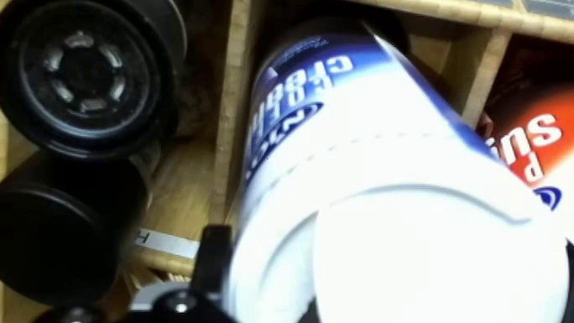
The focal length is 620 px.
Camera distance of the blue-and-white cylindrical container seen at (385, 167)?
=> About 0.138 m.
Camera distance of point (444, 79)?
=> About 0.307 m.
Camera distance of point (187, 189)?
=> About 0.334 m.
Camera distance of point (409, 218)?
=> About 0.139 m.
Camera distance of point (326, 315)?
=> About 0.137 m.
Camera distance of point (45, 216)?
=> About 0.225 m.
